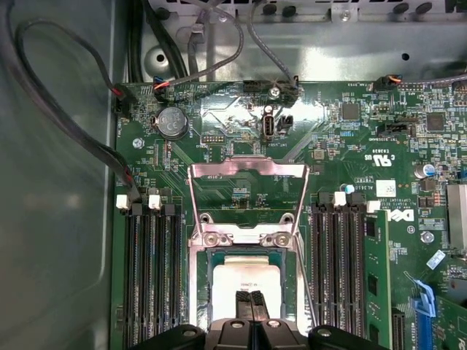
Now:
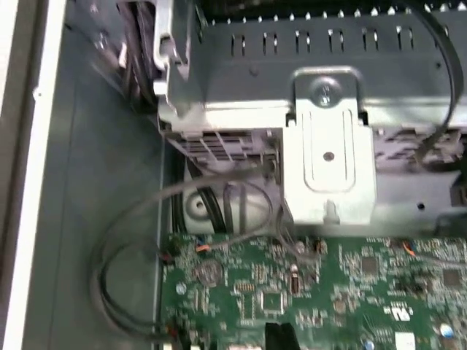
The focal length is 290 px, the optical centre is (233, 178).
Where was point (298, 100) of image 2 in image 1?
out of view
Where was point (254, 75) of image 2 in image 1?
out of view
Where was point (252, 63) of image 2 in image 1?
out of view
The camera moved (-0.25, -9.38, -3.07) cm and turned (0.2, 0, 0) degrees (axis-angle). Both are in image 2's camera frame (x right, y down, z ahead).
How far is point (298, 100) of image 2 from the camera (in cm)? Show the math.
In image 1: out of view, so can't triangulate
Depth by eye ≈ 14.3 cm
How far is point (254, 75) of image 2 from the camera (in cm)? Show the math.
In image 1: out of view, so can't triangulate
Depth by eye ≈ 14.7 cm
